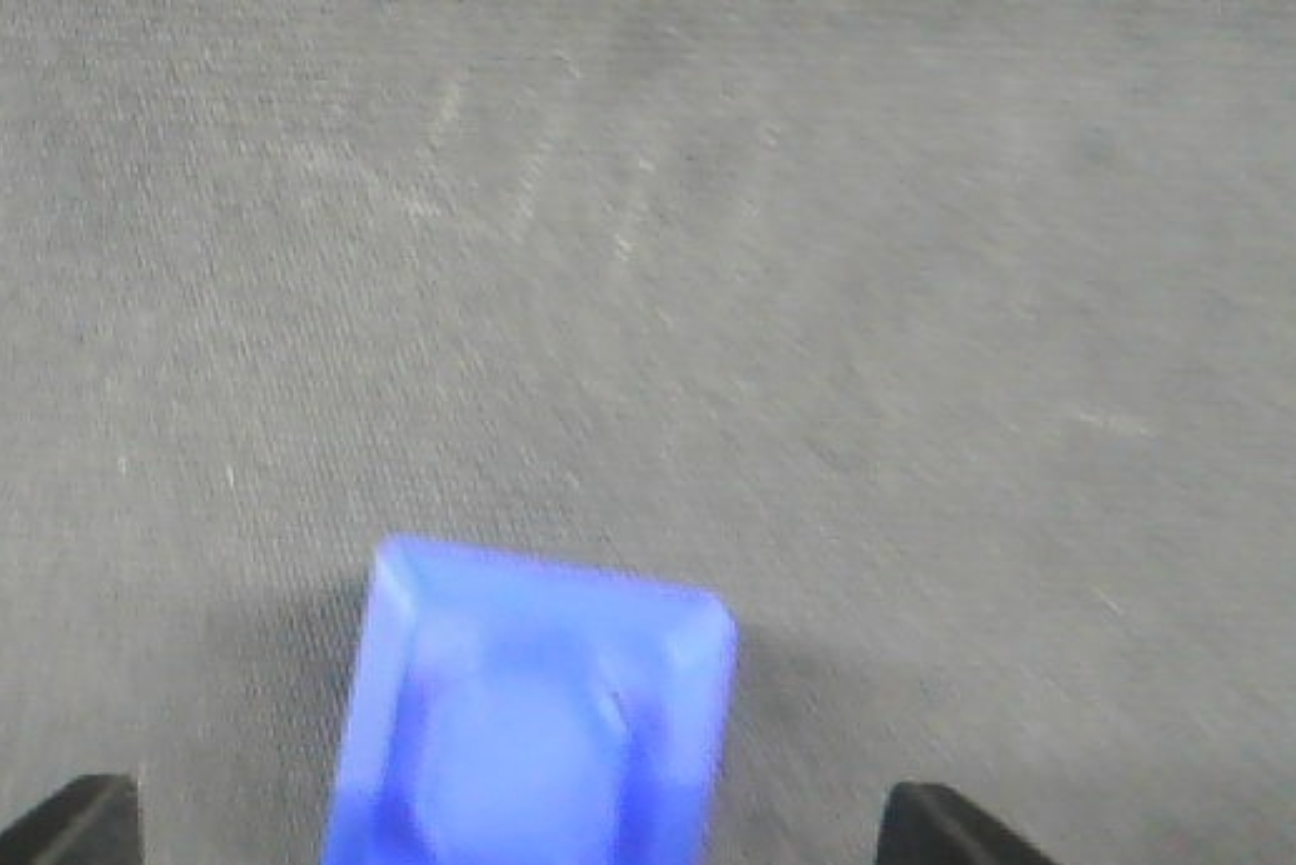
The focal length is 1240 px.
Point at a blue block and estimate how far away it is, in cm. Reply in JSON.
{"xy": [532, 738], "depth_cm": 14.0}
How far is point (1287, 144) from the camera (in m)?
0.226
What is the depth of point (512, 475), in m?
0.231
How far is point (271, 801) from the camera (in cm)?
23.1
